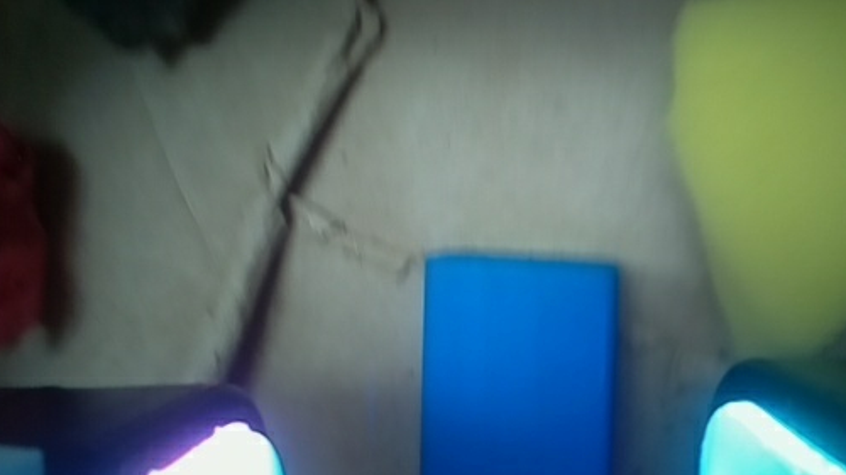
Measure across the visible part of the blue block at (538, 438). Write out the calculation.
Real size ~ 2.7 cm
Edge pixels: (422, 437), (609, 440)
Size in pixels = sqrt((609 - 422)**2 + (440 - 437)**2) = 187 px
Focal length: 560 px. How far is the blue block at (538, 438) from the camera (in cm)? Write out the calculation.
Distance from the camera = focal length * real size / size in pixels = 560 * 2.7 / 187 = 8.1 cm
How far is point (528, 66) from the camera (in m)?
0.094
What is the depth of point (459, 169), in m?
0.096
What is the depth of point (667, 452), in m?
0.084
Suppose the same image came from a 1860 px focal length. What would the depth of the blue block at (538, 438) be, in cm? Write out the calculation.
Distance from the camera = focal length * real size / size in pixels = 1860 * 2.7 / 187 = 26.9 cm
